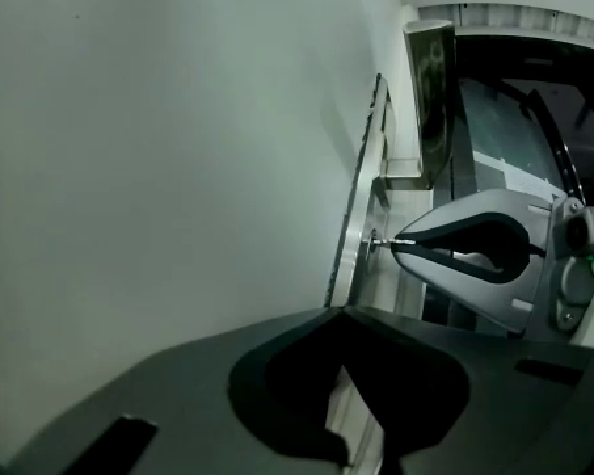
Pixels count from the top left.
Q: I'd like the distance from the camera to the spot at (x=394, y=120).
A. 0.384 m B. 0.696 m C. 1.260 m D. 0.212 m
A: D
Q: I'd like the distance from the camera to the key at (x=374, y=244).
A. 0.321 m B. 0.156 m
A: B
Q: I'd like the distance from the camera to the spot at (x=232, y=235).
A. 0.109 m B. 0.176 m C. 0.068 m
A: C
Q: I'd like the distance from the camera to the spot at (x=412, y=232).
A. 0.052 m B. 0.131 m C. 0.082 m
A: B
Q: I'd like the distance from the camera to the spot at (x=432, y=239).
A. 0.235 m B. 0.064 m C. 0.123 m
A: C
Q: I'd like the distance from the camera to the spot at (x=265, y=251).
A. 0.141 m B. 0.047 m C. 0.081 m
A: C
